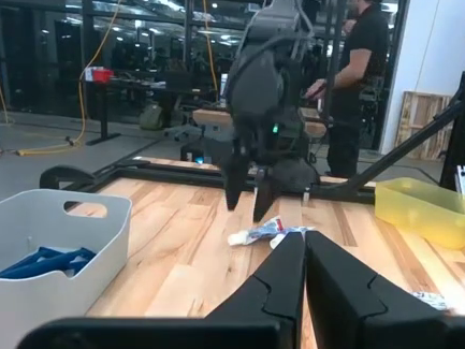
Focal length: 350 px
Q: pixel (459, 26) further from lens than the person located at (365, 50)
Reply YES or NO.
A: YES
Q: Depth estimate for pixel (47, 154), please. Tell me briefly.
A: About 356 cm.
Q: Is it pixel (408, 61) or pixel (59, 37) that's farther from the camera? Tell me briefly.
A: Pixel (59, 37), I'd say.
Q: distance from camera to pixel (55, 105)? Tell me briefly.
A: Roughly 449 cm.
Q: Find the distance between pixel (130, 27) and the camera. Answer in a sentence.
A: It's 409 cm away.
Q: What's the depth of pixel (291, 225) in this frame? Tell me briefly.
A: 60 cm or so.
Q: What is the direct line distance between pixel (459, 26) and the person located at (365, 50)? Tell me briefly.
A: About 273 cm apart.
